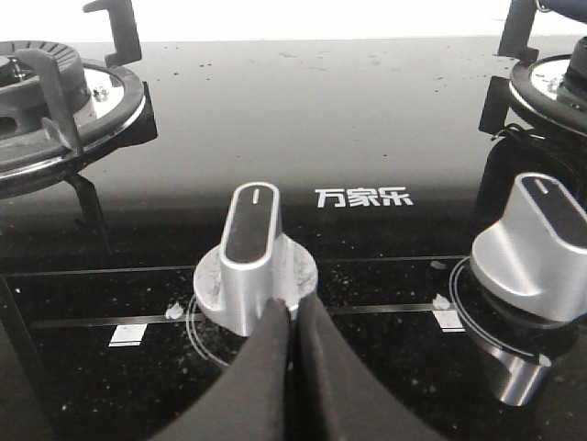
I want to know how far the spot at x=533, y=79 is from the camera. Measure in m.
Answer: around 0.346 metres
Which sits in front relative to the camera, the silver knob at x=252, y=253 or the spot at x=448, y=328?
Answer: the silver knob at x=252, y=253
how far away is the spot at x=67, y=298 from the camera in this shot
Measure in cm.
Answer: around 18.0 centimetres
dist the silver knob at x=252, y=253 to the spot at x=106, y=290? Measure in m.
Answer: around 0.085 metres
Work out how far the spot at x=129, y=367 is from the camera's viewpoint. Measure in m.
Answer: around 0.152 metres
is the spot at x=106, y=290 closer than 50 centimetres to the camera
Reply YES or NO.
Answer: YES
